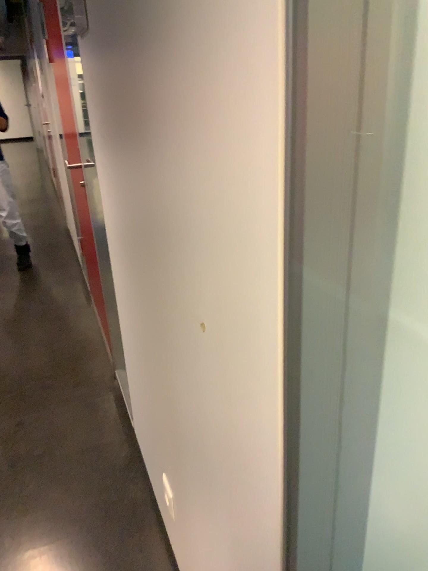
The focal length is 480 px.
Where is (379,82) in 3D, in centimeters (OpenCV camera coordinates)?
(12, -15, 35)

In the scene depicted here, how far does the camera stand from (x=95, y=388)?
92.5 inches

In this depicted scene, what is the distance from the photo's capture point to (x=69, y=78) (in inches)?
72.5

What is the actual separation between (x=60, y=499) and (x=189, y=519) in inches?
34.9

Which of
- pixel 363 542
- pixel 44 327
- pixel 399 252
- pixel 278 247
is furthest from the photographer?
pixel 44 327

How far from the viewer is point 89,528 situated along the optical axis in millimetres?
1600

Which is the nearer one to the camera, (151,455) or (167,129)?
(167,129)

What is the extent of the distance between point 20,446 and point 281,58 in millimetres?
2048

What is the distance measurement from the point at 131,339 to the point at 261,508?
85 cm

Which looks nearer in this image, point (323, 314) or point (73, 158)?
point (323, 314)

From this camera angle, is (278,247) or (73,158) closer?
(278,247)

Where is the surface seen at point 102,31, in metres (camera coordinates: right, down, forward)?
(-0.24, -0.53, 1.03)

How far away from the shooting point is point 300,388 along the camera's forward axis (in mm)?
405

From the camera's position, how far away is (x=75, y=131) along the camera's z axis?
6.30ft

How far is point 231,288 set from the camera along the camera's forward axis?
1.66 feet

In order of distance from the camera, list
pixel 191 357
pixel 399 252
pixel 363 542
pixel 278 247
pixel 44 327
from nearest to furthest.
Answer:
pixel 278 247, pixel 399 252, pixel 363 542, pixel 191 357, pixel 44 327

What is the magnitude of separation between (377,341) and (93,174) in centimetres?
193

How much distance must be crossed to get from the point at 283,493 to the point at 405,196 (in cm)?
30

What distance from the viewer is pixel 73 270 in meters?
3.89

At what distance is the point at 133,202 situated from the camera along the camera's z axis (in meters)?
0.98

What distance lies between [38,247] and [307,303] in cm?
438

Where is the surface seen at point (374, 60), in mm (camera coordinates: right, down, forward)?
(117, -159, 347)

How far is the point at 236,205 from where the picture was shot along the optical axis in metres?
0.45
